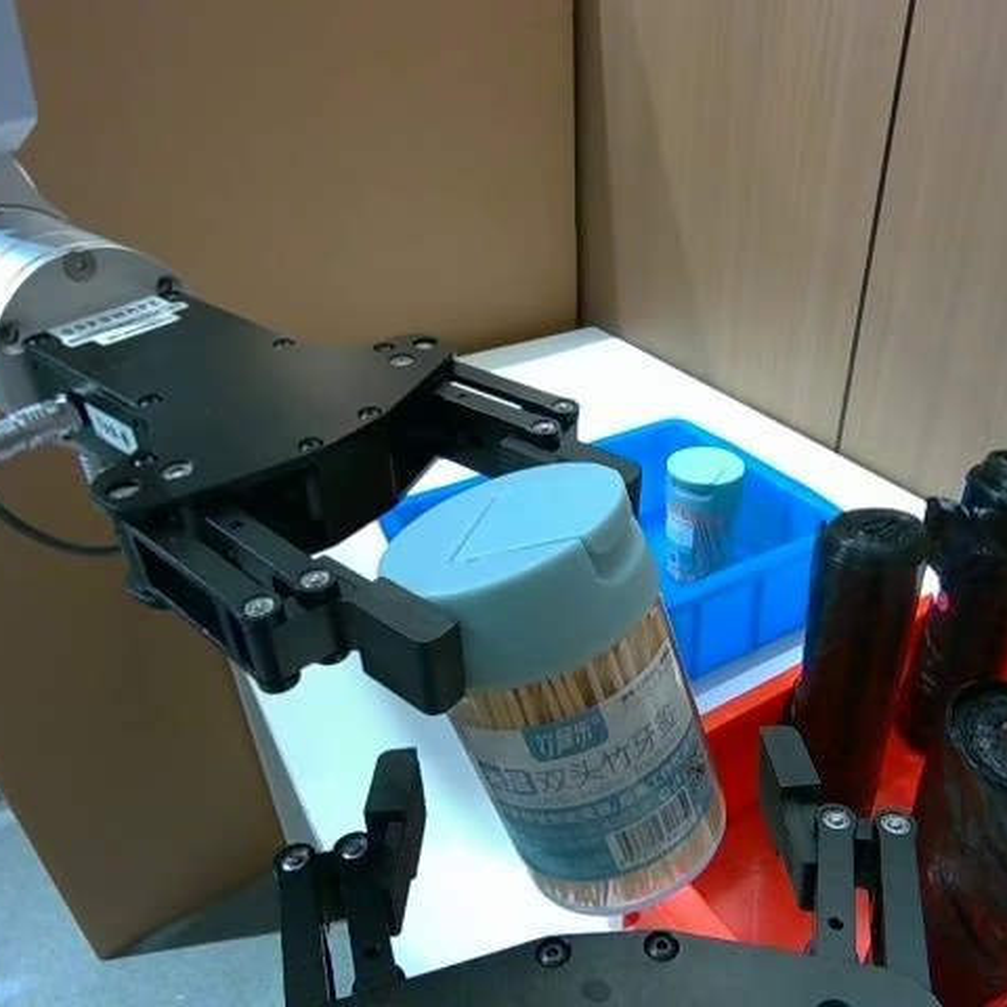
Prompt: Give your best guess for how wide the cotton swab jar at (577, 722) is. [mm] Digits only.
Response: 44

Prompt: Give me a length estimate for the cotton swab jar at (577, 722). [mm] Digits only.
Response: 89

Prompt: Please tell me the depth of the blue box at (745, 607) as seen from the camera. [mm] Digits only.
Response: 466

